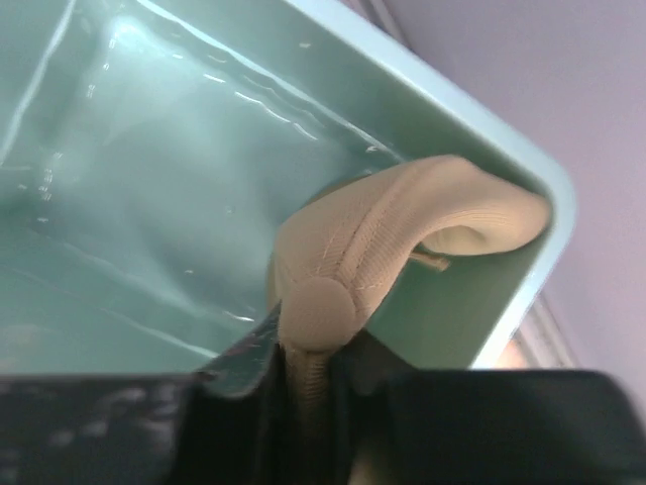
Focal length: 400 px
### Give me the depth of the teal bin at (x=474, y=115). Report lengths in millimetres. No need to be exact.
176 millimetres

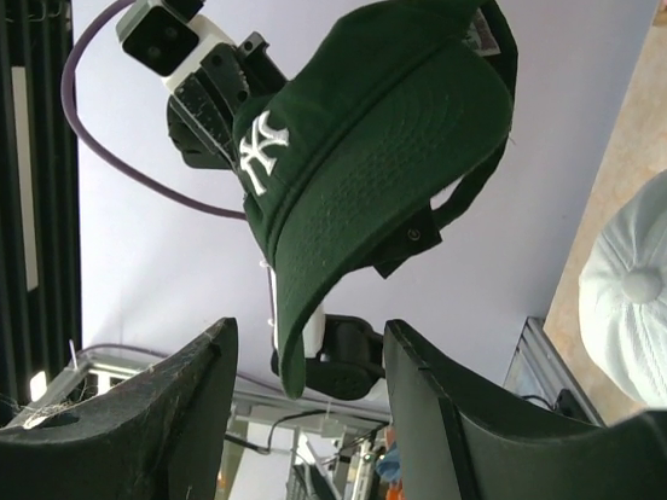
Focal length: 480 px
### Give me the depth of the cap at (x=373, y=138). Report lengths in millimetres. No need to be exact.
171 millimetres

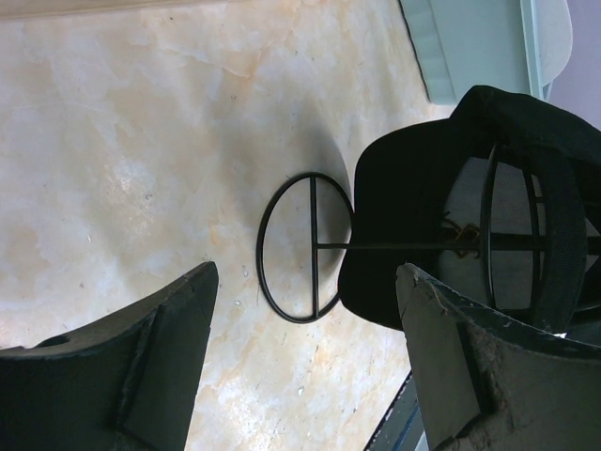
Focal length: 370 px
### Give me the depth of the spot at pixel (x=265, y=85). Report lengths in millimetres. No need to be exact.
299 millimetres

